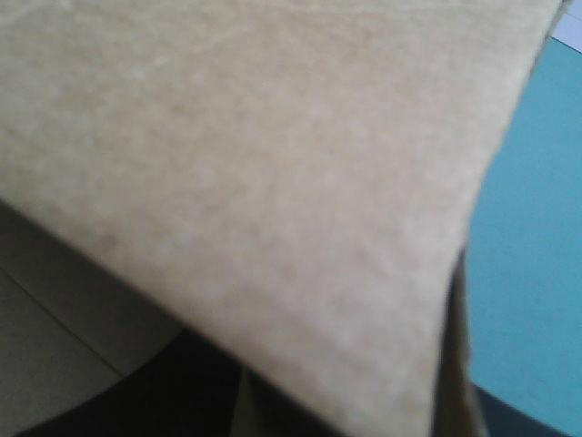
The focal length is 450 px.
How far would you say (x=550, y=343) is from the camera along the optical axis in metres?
0.245

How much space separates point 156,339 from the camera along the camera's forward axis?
8.48 inches

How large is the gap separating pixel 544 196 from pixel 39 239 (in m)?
0.301

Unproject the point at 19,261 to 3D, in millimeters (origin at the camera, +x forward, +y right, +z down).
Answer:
(225, -134, 32)

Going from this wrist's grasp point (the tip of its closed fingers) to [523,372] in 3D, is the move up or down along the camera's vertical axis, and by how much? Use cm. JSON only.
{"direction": "down", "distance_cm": 5.9}

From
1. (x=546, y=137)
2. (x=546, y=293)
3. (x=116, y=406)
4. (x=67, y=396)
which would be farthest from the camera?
(x=546, y=137)

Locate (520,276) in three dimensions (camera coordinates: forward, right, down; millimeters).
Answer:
(263, 134, 46)

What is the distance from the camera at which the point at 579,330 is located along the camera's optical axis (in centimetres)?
25.1

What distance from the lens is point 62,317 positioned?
21.4 cm

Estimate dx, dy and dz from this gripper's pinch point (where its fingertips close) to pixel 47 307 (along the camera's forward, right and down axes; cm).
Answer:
(9.4, -11.7, 2.0)

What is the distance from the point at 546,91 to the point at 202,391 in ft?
1.198

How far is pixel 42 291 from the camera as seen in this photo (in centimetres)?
21.9

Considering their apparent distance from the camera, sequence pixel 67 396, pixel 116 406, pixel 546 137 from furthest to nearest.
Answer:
pixel 546 137 > pixel 67 396 > pixel 116 406

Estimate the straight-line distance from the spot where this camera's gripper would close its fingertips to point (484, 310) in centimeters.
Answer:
16.7

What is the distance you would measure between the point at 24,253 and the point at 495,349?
0.247 metres

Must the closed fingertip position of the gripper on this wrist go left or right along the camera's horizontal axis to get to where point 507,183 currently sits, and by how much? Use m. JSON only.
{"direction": "right", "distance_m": 0.141}

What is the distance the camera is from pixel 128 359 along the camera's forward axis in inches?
8.23

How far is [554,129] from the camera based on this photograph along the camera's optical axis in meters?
0.328

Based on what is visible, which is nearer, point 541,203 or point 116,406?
point 116,406

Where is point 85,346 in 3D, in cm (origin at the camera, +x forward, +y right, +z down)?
(20.9, -9.5, 6.9)

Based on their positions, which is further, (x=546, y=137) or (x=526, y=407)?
(x=546, y=137)

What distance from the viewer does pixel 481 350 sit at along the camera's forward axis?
237 millimetres

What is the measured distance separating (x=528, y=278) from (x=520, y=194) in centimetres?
5.8

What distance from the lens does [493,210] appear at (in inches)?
11.18

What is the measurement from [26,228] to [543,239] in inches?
11.60

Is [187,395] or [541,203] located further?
[541,203]

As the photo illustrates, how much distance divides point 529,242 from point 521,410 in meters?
0.098
